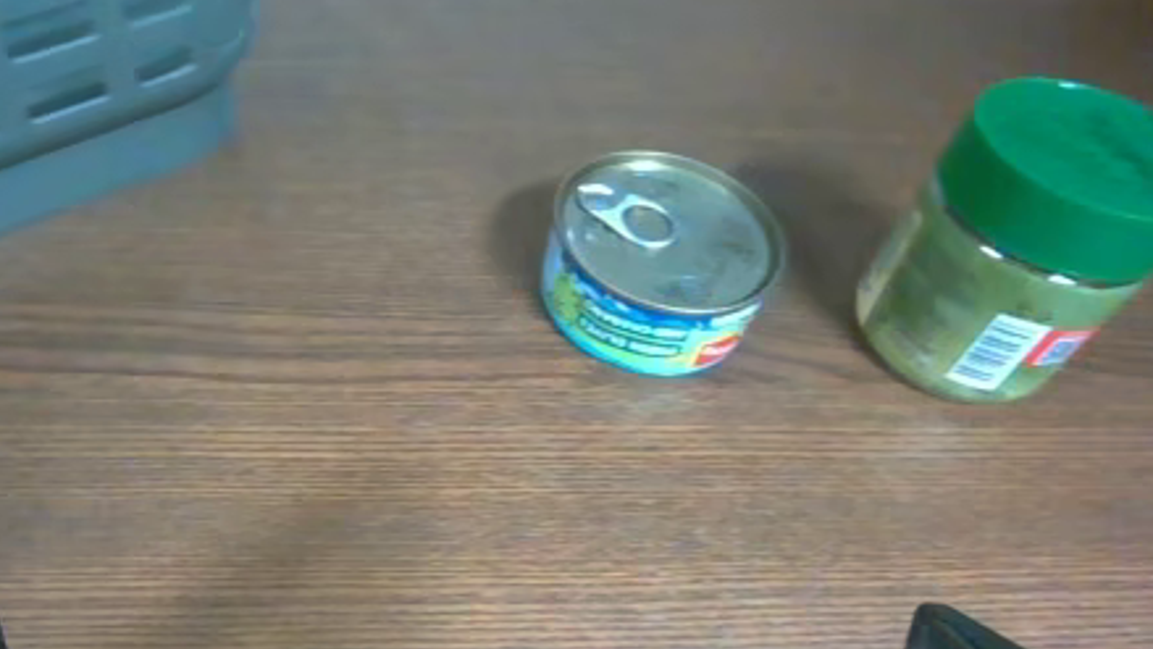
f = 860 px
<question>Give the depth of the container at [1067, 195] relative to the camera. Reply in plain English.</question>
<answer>Seen from the camera, the container at [1067, 195] lies at a depth of 225 millimeters.</answer>
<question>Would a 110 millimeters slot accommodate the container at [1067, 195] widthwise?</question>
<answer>yes</answer>
